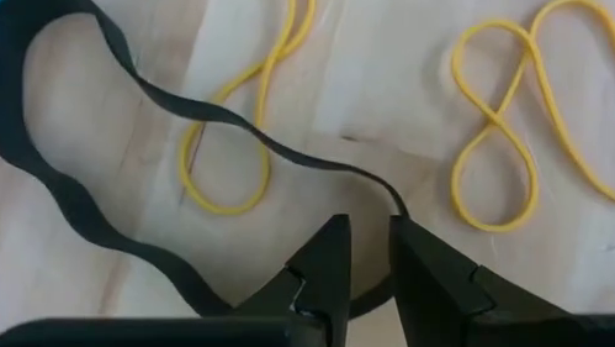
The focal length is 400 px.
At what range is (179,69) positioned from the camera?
13.7cm

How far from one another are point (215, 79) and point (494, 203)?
9.8 centimetres

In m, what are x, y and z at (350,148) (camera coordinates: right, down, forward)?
(0.014, -0.008, 0.127)

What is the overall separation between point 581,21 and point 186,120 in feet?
0.433

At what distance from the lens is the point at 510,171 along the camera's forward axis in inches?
4.69

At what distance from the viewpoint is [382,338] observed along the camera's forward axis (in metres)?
0.119

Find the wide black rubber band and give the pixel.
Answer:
(84,213)

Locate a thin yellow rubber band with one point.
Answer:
(244,96)

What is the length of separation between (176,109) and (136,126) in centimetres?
1.5

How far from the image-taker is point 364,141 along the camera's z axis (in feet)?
0.414

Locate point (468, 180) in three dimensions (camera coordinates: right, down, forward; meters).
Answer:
(0.050, 0.002, 0.121)

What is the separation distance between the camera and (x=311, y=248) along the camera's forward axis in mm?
84

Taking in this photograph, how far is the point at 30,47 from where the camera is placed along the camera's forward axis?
0.145 metres

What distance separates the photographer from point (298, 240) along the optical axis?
0.126 meters

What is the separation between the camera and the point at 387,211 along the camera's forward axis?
0.123 meters

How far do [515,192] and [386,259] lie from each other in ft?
0.147
